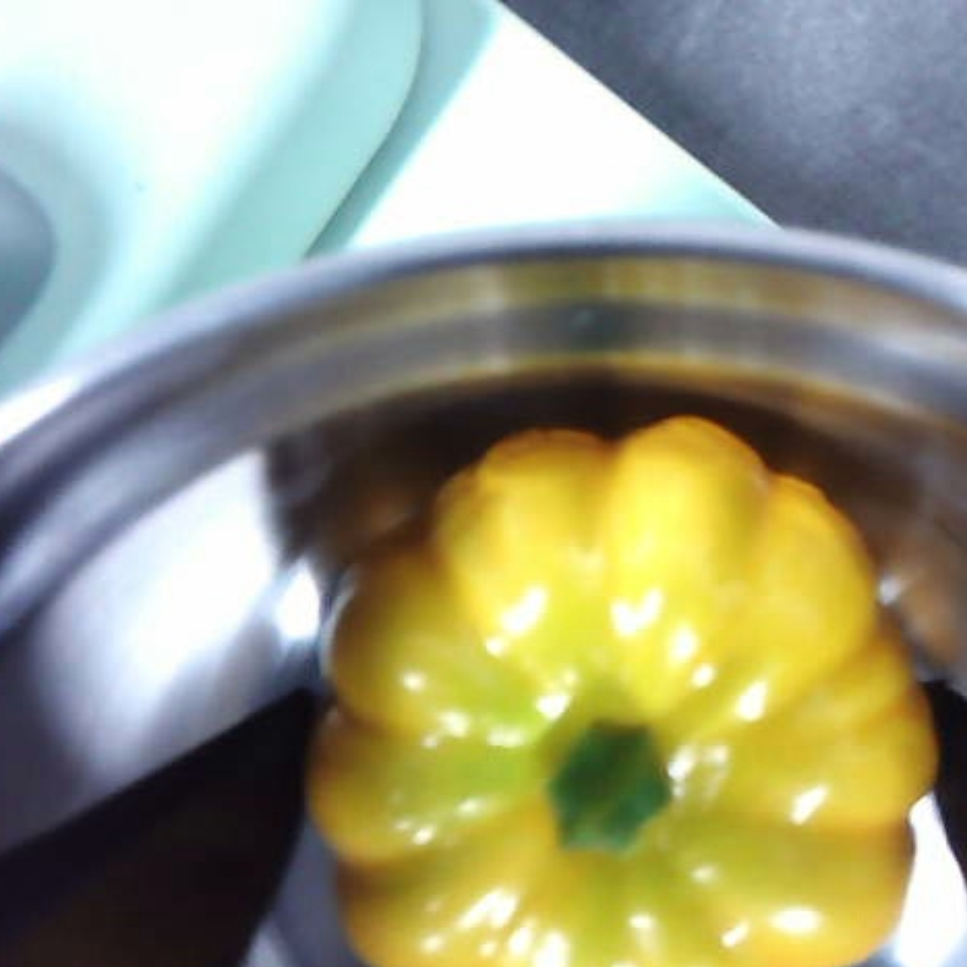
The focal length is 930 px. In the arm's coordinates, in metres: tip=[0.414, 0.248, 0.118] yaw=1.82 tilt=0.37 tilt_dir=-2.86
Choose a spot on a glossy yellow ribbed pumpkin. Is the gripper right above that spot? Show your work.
Glossy yellow ribbed pumpkin: at (622, 810)
Spot straight below the gripper: (626, 717)
Error right in the image ≈ 0.000 m
Error up in the image ≈ -0.001 m
Image right, in the arm's axes = (cos(yaw), sin(yaw)) = (cos(1.82), sin(1.82)) = (-0.247, 0.969)
Image up, in the arm's axes = (-sin(yaw), cos(yaw)) = (-0.969, -0.247)
Move = error right × image right + error up × image up = 0.000 × (-0.247, 0.969) + (-0.001) × (-0.969, -0.247) = (0.001, 0.000) m
New position = tip + move = (0.414, 0.248) + (0.001, 0.000) = (0.415, 0.248) m
Length of the move = √(0.001² + 0.000²) = 0.001 m
Lined up (within 0.02 m)? 0.001 < 0.02, so yes
